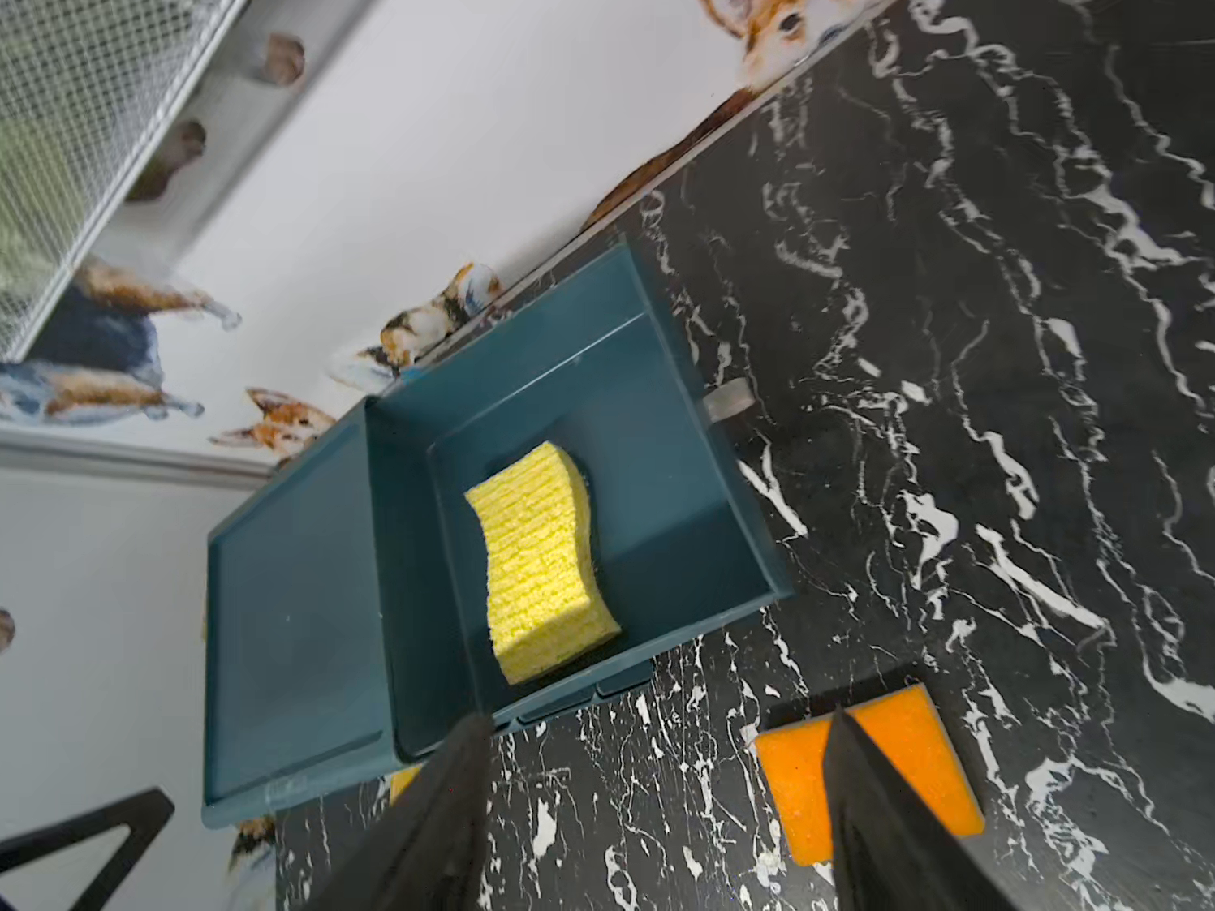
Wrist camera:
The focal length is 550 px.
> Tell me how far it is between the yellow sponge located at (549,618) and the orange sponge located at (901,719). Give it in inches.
8.5 in or so.
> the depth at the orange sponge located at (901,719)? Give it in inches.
Roughly 12.7 in from the viewpoint.
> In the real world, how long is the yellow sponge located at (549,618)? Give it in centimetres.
It's about 10.8 cm long.
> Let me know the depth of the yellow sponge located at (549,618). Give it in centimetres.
Roughly 29.0 cm from the viewpoint.
